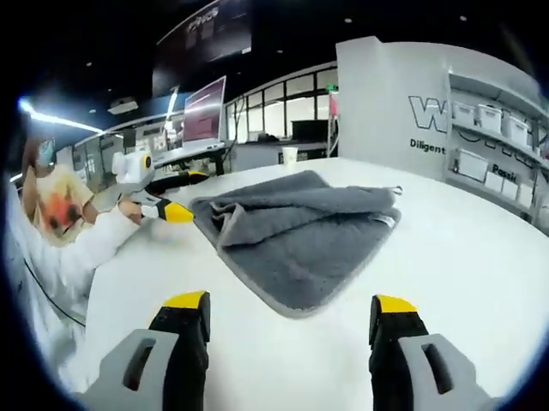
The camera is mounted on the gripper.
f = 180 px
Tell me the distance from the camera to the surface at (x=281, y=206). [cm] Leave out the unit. 29
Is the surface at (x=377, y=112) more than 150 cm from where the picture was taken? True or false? true
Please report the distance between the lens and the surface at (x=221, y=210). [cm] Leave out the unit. 29
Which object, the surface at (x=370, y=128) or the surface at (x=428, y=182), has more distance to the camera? surface at (x=370, y=128)
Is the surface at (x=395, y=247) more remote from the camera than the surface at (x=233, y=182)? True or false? false
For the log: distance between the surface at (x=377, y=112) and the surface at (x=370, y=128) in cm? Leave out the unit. 28
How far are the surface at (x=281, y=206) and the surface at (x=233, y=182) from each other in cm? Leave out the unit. 35
